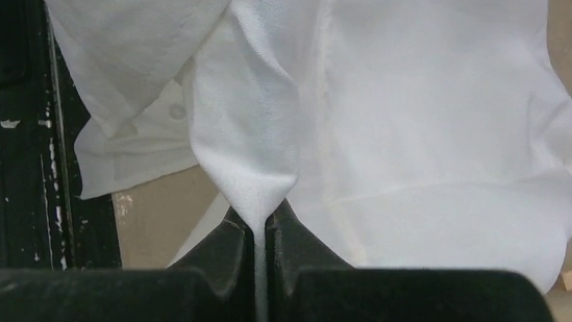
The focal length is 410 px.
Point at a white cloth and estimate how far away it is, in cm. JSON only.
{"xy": [372, 82], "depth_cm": 25.9}
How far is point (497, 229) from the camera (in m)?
0.24
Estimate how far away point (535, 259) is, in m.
0.24
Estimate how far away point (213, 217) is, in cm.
30.0
